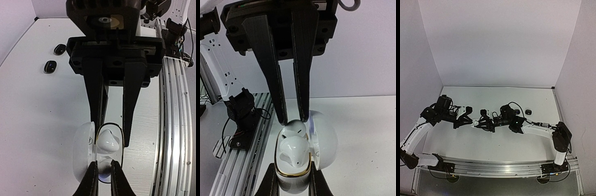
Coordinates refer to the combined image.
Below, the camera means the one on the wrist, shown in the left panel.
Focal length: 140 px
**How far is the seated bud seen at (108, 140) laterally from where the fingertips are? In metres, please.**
0.003m right

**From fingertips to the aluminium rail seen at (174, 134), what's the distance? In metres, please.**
0.368m

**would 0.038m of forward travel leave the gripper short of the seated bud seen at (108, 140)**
No

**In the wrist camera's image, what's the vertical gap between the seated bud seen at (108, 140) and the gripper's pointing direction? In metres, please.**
0.011m up

